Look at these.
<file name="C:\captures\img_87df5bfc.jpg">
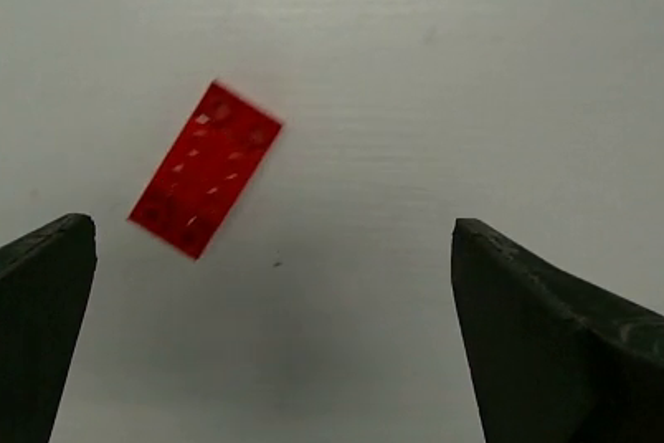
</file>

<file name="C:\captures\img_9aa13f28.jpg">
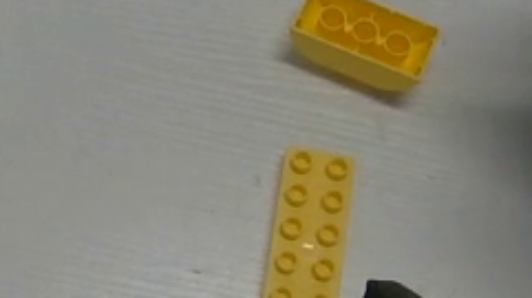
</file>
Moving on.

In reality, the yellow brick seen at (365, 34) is 3.9 cm wide.
